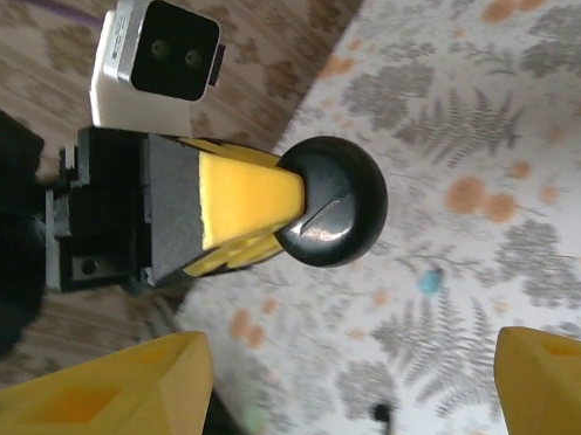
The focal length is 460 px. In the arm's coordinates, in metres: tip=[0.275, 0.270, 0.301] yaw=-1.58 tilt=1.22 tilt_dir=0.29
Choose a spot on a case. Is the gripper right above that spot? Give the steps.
Case: at (333, 200)
Spot straight below the gripper: right of the picture
Error right in the picture ≈ -0.027 m
Error up in the picture ≈ 0.064 m
Picture right, in the arm's axes = (cos(yaw), sin(yaw)) = (cos(-1.58), sin(-1.58)) = (-0.009, -1.000)
Picture up, in the arm's axes = (-sin(yaw), cos(yaw)) = (1.000, -0.009)
Move = error right * picture right + error up * picture up = -0.027 * (-0.009, -1.000) + 0.064 * (1.000, -0.009) = (0.064, 0.026) m
Goal = tip + move = (0.275, 0.270) + (0.064, 0.026) = (0.339, 0.296) m
Distance to move = sqrt(0.064^2 + 0.026^2) = 0.069 m
Lined up (within 0.02 m)? 0.069 >= 0.02, so no
